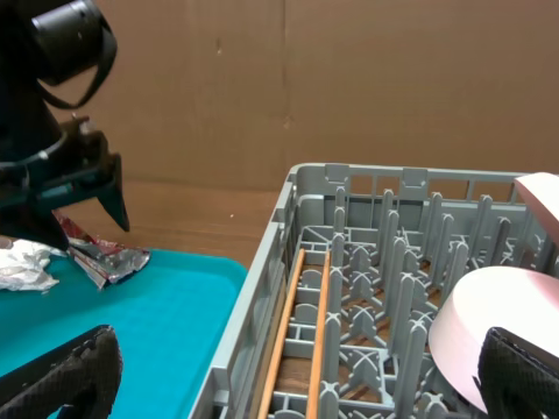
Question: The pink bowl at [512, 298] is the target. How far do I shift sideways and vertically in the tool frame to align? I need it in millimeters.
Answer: It's 143 millimeters to the right and 89 millimeters down in the gripper's frame.

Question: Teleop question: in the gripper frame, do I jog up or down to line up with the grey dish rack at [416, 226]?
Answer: You'd move down.

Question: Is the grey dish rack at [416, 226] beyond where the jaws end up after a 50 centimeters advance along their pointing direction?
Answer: No

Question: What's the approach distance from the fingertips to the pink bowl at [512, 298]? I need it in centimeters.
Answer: Something like 13.3 centimeters.

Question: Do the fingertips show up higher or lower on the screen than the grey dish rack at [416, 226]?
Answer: The fingertips are lower in the image.

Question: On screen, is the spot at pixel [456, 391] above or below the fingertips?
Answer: In the picture, the spot at pixel [456, 391] is below the fingertips.

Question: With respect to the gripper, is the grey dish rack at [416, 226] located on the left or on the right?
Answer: Confirmed: right.

